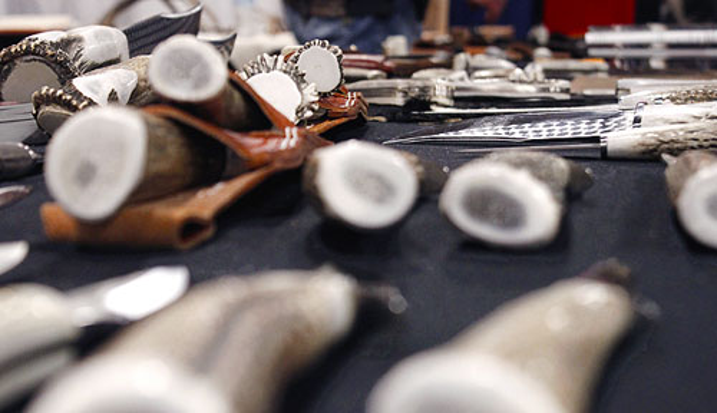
depth reading for the out-of-focus knife near (x=161, y=29) (cm): 79
depth at the steel blade near (x=525, y=128) (cm): 62
more distant of pixel (x=627, y=138) / the leather sheath near (x=195, y=202): pixel (x=627, y=138)
pixel (x=233, y=99) camera range (cm): 47
